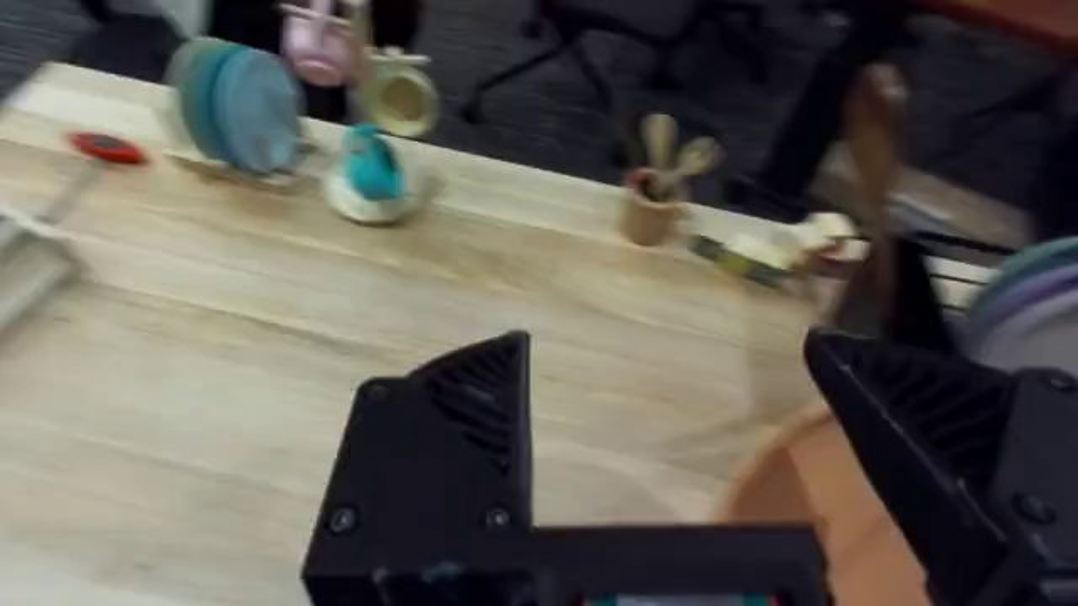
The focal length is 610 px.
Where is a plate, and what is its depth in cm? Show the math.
Location: (256, 93)
Endpoints: (256, 51), (256, 172)
Size in the image = 172 - 51 = 121 px
True size ~ 11.6 cm
Distance from the camera = focal length * true size / size in the image = 610 * 11.6 / 121 = 58.5 cm
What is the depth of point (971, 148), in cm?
226.0
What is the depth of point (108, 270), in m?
0.572
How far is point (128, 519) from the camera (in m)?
0.451
